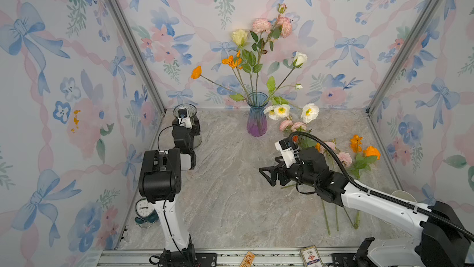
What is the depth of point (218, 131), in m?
1.138
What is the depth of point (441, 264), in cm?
42.5
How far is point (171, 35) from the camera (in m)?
0.940
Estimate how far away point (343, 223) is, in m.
0.850
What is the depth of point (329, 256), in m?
0.787
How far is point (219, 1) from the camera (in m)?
0.842
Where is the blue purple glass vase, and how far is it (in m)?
(257, 123), 1.088 m
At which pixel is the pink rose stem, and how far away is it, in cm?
(263, 34), 91.4 cm
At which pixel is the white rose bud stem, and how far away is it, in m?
(299, 59), 0.831 m
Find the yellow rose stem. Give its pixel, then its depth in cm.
(240, 38), 89.2 cm
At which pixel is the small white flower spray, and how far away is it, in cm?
(280, 107), 68.6 cm
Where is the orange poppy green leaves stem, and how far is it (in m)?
(368, 155), 1.005 m
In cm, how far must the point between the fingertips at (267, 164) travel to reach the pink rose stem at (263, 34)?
54.4
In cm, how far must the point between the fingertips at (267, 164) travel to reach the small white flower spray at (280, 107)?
22.1
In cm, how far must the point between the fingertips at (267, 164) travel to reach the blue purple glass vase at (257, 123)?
34.3
